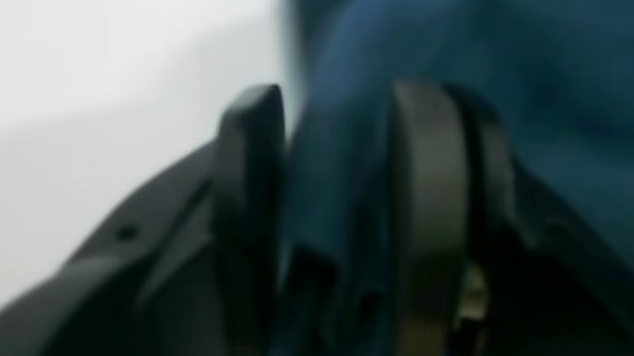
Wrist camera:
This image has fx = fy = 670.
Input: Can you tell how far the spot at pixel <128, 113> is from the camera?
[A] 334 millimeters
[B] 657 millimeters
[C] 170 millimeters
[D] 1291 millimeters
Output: [C]
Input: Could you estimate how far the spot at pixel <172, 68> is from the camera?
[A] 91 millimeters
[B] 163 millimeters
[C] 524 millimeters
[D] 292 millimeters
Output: [B]
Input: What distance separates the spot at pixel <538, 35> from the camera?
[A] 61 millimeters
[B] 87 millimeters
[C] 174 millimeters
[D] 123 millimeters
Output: [D]
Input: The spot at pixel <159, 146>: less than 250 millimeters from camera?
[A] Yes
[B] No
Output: [A]
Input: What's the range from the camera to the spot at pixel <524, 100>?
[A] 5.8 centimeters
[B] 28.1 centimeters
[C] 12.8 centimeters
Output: [C]
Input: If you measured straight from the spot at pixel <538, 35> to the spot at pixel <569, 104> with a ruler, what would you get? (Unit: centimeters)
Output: 1.5 centimeters
